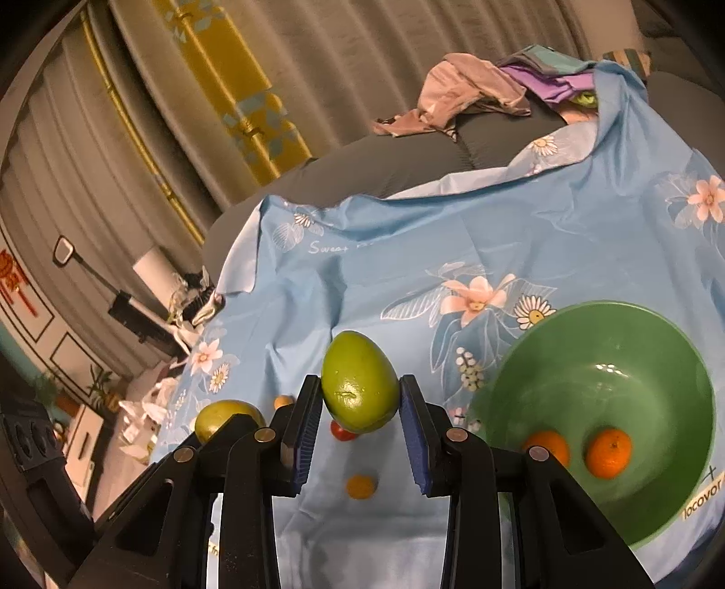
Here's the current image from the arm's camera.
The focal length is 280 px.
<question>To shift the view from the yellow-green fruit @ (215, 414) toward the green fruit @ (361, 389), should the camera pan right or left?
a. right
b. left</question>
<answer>a</answer>
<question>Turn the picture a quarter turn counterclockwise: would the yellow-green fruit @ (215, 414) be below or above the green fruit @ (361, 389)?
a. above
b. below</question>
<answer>b</answer>
